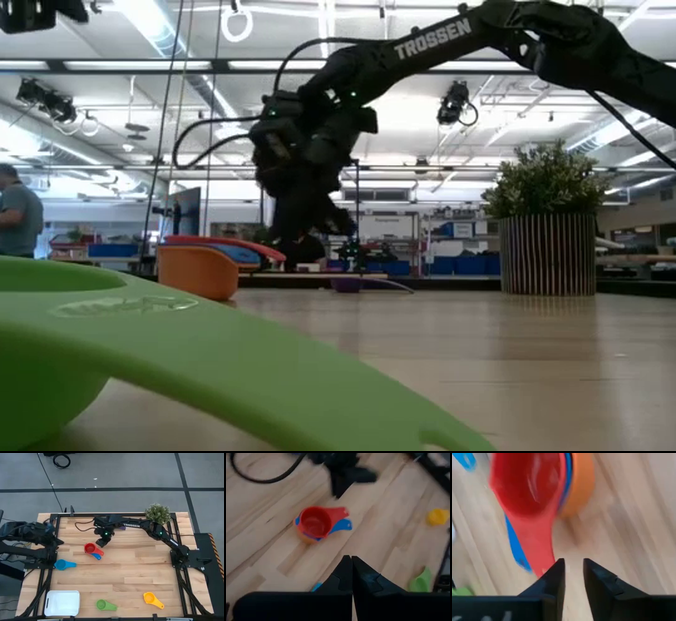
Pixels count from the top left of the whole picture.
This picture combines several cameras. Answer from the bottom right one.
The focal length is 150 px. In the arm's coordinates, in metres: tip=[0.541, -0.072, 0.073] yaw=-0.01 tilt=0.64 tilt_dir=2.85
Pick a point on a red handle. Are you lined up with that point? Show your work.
Red handle: at (540, 554)
Spot straight below the gripper: (606, 545)
Offset right in the image: about -0.036 m
Offset up in the image: about 0.001 m
Image right, in the arm's axes = (cos(yaw), sin(yaw)) = (cos(-0.01), sin(-0.01)) = (1.000, -0.010)
Image up, in the arm's axes = (-sin(yaw), cos(yaw)) = (0.010, 1.000)
Move = offset right * image right + offset up * image up = -0.036 * (1.000, -0.010) + 0.001 * (0.010, 1.000) = (-0.036, 0.001) m
Goal = tip + move = (0.541, -0.072) + (-0.036, 0.001) = (0.505, -0.071) m
Distance to move = sqrt((-0.036)^2 + 0.001^2) = 0.036 m
Lined up (within 0.02 m)? 0.036 >= 0.02, so no
